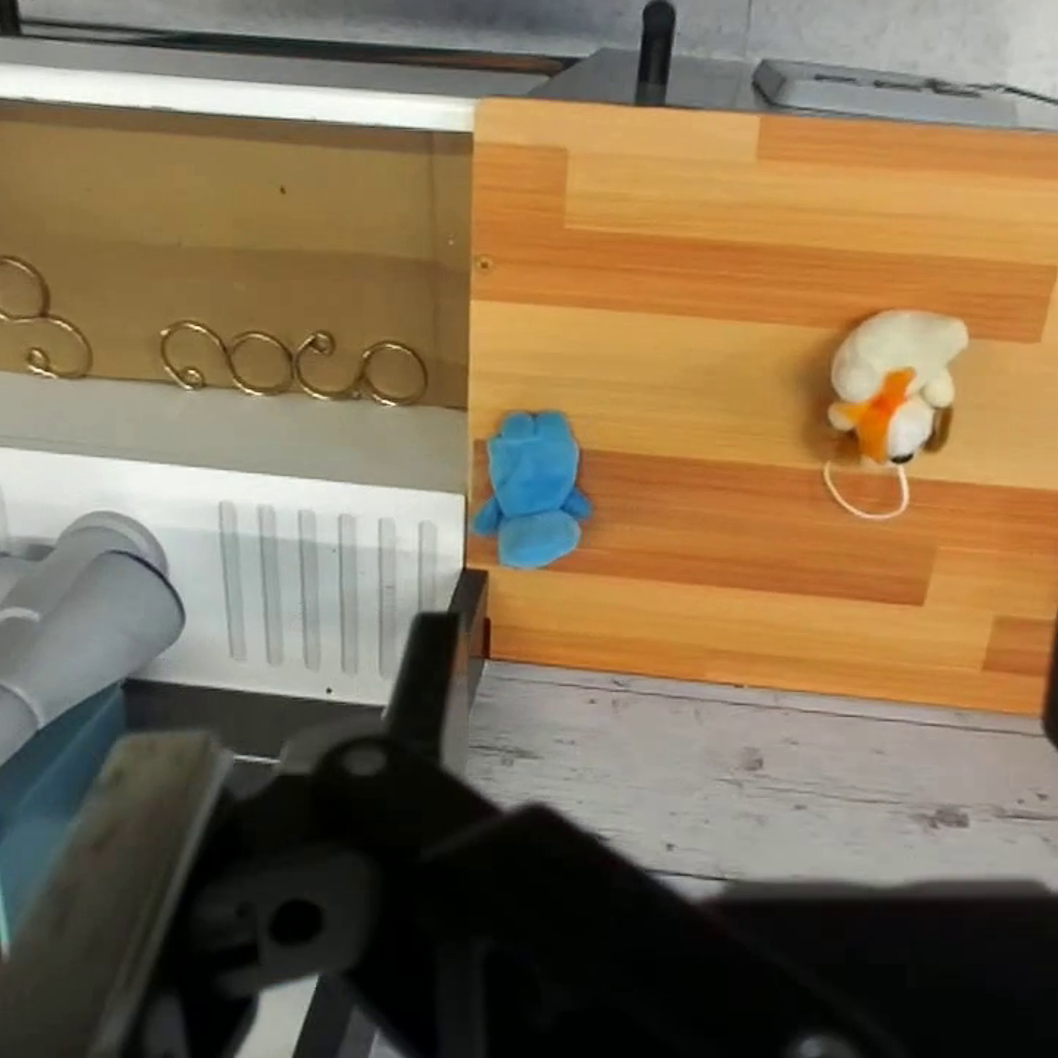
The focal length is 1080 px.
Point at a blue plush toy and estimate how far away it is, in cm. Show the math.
Position in the image: (537, 509)
Opposite edges: (531, 415), (531, 567)
Apparent size = 567 - 415 = 152 px
Real size ≈ 6.5 cm
Distance from the camera = focal length × real size / apparent size = 1080 × 6.5 / 152 = 46.2 cm
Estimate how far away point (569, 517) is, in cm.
46.4
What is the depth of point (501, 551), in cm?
45.9
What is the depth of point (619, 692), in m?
0.503
